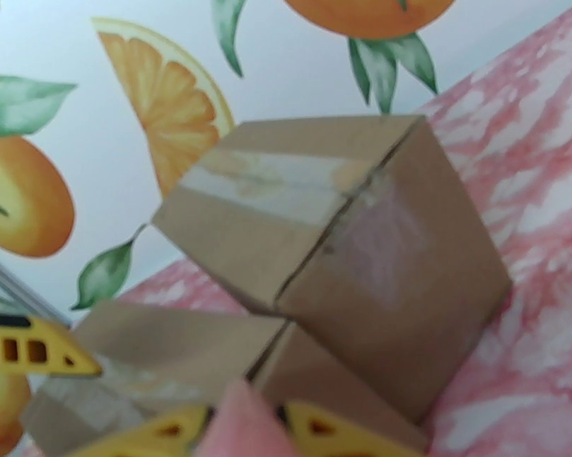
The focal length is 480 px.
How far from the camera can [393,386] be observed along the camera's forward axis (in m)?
0.270

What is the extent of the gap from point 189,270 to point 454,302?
0.477 meters

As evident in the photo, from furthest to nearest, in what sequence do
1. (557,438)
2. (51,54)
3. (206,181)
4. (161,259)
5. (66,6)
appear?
(161,259) > (51,54) > (66,6) > (206,181) > (557,438)

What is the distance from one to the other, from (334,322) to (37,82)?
0.590 metres

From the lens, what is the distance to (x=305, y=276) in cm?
21.8

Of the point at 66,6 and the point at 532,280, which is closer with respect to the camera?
the point at 532,280

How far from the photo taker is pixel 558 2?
0.489 meters

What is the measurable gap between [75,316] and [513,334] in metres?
0.869

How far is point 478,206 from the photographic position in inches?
15.79

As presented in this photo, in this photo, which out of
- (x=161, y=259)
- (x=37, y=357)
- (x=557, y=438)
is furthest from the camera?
(x=161, y=259)

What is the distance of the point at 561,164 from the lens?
0.358 meters

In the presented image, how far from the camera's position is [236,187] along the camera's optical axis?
0.327 meters

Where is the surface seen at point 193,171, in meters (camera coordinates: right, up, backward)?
(-0.082, 0.051, -0.413)

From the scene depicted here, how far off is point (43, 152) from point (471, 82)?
2.088 ft

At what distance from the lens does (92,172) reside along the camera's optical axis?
0.690m

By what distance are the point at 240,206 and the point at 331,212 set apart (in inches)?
3.48

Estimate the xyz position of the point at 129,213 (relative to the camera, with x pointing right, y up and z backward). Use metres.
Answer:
(-0.252, 0.023, -0.737)

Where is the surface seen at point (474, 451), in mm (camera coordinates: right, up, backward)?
(123, -144, -257)

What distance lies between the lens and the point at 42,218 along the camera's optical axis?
751mm

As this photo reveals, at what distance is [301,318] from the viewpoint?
220 millimetres

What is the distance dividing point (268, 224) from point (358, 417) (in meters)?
0.117

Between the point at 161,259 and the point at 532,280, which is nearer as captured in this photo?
the point at 532,280

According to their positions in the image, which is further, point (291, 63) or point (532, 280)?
point (291, 63)
